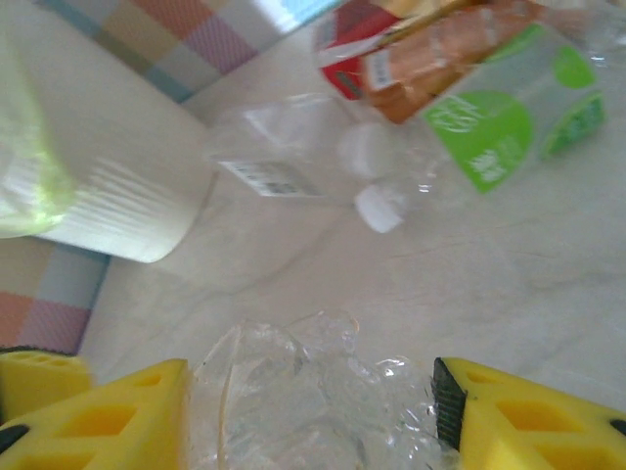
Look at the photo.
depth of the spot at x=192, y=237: 48.9 centimeters.
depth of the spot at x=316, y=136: 26.2 centimeters.
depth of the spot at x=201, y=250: 46.1 centimeters.
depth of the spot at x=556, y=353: 19.1 centimeters.
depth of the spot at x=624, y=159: 20.1 centimeters.
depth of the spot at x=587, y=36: 18.8 centimeters.
